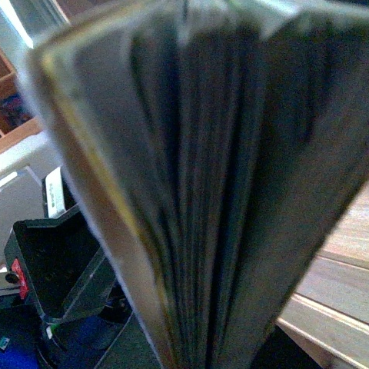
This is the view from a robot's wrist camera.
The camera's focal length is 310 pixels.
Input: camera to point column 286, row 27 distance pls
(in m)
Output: 0.074 meters.
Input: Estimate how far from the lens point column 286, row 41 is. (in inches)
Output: 2.9 inches.
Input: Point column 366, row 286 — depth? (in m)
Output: 0.454 meters.
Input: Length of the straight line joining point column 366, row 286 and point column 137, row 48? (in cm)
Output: 50.3 centimeters.
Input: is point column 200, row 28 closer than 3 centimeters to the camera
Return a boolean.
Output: False
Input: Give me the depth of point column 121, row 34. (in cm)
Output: 7.0 centimeters.
